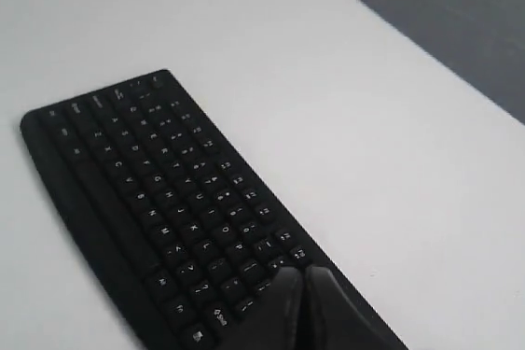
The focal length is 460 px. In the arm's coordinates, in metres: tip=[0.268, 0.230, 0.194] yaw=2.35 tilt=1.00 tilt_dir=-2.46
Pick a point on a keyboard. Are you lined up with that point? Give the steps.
Keyboard: at (184, 236)
Going straight down, the gripper lands: below the picture
Gap right in the picture ≈ -0.053 m
Gap up in the picture ≈ 0.137 m
Picture right, in the arm's axes = (cos(yaw), sin(yaw)) = (cos(2.35), sin(2.35)) = (-0.703, 0.711)
Picture up, in the arm's axes = (-sin(yaw), cos(yaw)) = (-0.711, -0.703)
Move = gap right × picture right + gap up × picture up = -0.053 × (-0.703, 0.711) + 0.137 × (-0.711, -0.703) = (-0.060, -0.134) m
Goal = tip + move = (0.268, 0.230) + (-0.060, -0.134) = (0.208, 0.096) m
Length of the move = √((-0.060)² + (-0.134)²) = 0.147 m
Lined up (within 0.02 m)? 0.147 ≥ 0.02, so no
